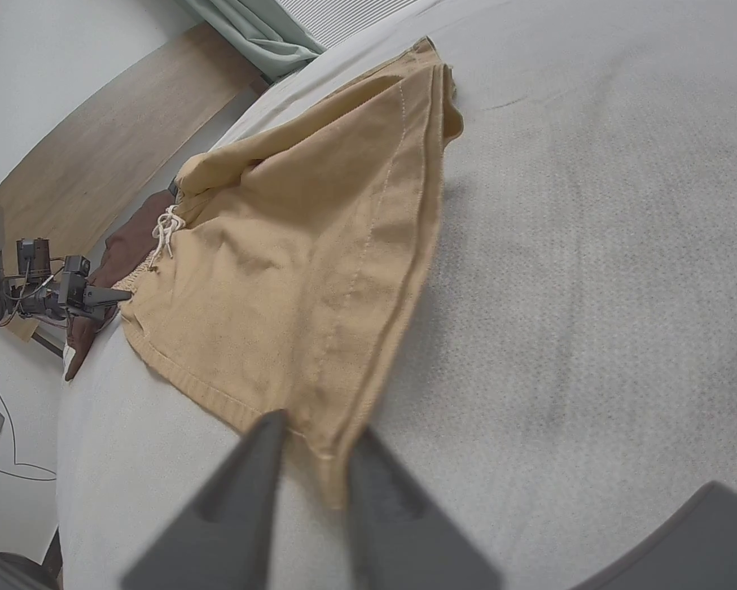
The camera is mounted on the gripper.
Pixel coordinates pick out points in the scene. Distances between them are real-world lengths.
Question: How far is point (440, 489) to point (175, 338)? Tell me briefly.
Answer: roughly 7.4 inches

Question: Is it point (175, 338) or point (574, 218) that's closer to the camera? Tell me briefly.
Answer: Point (574, 218) is closer.

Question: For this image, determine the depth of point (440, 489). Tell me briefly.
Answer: The depth is 2.9 inches.

